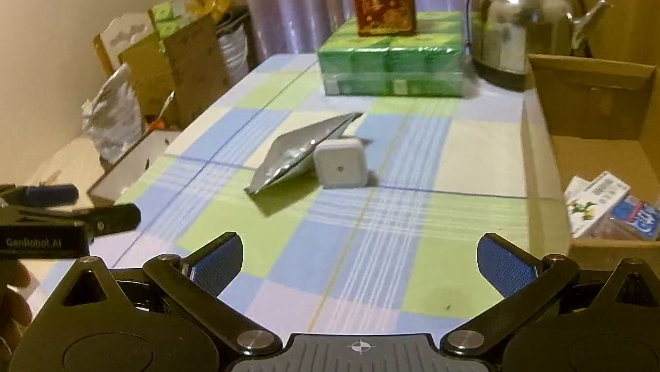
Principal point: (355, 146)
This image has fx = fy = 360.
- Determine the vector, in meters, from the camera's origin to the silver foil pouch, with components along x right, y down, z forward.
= (-0.075, 0.009, 0.447)
